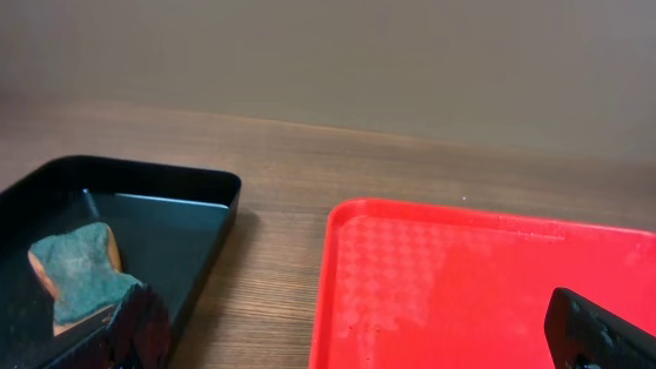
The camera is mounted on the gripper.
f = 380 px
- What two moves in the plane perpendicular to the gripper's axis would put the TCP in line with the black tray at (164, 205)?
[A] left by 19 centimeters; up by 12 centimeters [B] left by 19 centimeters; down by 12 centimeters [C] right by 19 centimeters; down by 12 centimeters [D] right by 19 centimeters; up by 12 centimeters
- B
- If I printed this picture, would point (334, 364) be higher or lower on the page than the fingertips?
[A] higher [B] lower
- B
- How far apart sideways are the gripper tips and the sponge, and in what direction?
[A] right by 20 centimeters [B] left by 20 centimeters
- B
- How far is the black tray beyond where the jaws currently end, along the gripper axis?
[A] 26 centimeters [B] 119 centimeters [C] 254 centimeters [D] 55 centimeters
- A
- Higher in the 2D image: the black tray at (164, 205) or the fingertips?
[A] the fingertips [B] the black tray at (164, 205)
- B
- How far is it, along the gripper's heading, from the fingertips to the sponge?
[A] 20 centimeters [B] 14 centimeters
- B
